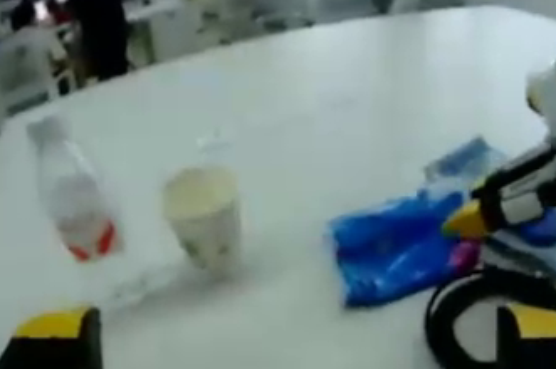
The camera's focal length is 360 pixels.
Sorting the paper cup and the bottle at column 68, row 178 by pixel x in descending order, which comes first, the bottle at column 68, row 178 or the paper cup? The paper cup
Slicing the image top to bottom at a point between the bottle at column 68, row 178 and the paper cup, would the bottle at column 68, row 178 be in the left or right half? Left
